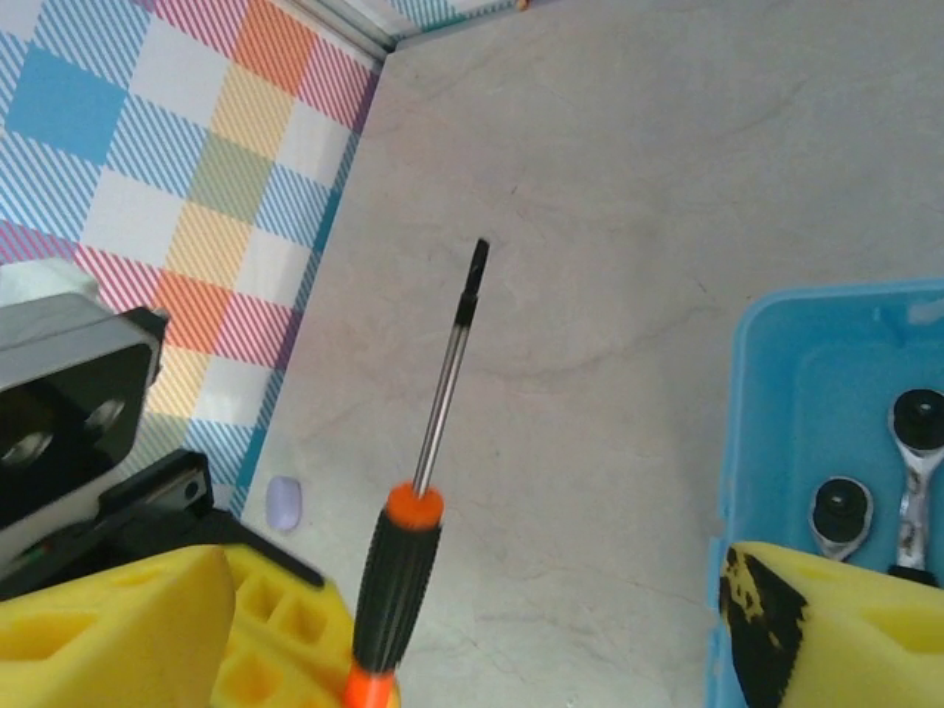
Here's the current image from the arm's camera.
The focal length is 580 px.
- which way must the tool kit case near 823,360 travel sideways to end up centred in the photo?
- Left
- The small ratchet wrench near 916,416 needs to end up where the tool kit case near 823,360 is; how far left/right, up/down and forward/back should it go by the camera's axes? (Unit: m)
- Left 0.015 m, up 0.026 m, forward 0.046 m
